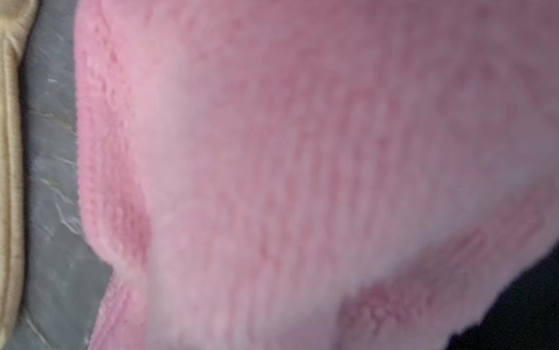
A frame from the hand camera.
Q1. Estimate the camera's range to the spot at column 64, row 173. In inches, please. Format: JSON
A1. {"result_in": 5.3}

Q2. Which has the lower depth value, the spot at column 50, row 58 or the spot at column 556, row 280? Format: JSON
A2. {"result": "spot at column 556, row 280"}

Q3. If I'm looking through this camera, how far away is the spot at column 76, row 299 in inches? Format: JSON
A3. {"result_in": 5.4}

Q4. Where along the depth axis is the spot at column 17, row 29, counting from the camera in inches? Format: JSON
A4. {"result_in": 5.0}

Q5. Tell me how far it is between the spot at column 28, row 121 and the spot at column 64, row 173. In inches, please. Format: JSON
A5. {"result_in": 1.0}

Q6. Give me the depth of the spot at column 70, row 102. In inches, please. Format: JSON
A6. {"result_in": 5.2}

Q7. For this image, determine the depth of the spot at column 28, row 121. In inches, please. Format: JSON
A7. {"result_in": 5.4}

